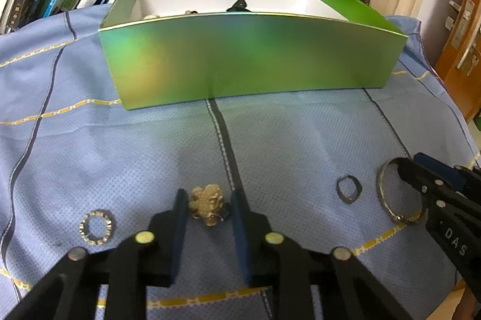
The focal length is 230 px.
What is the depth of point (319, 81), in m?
0.18
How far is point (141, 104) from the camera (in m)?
0.17
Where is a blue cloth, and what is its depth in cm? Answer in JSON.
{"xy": [28, 141], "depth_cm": 15.6}
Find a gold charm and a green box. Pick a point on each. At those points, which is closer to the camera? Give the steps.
Gold charm: pixel (207, 202), depth ≈ 12.1 cm
Green box: pixel (174, 57), depth ≈ 14.2 cm
Depths: 12.1 < 14.2
Answer: gold charm
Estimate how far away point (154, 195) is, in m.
0.13
